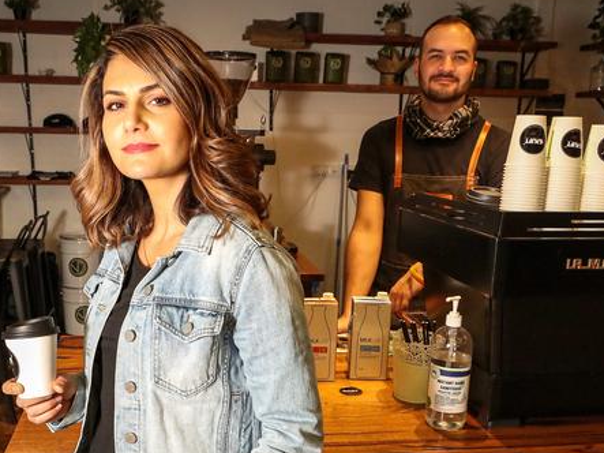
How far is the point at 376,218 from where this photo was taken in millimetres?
2244

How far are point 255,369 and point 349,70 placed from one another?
4066mm

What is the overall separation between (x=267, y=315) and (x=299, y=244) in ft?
13.2

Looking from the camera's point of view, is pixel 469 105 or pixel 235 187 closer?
pixel 235 187

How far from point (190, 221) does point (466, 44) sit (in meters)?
1.50

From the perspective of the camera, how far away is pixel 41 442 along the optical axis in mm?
1068

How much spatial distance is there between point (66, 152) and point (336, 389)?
12.3ft

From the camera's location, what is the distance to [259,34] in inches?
158

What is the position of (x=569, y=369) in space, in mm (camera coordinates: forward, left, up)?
(1137, -499, -268)

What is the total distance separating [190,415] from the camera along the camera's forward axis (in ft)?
2.68

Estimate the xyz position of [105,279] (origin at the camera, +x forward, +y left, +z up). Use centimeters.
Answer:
(99, 34, -9)

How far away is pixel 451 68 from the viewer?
205 centimetres

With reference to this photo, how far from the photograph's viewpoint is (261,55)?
4457 mm

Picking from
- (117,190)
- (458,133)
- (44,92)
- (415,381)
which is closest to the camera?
(117,190)

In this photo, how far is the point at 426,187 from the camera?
2.21 m

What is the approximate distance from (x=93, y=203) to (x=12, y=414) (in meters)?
2.49

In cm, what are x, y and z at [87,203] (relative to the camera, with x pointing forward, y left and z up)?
(105, 39, 4)

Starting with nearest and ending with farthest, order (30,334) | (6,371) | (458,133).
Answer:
1. (30,334)
2. (458,133)
3. (6,371)

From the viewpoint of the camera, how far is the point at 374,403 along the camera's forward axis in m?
1.25

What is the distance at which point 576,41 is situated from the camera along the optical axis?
4870mm

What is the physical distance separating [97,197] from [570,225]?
2.80ft

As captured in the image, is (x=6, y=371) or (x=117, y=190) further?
(x=6, y=371)

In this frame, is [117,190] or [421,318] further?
[421,318]
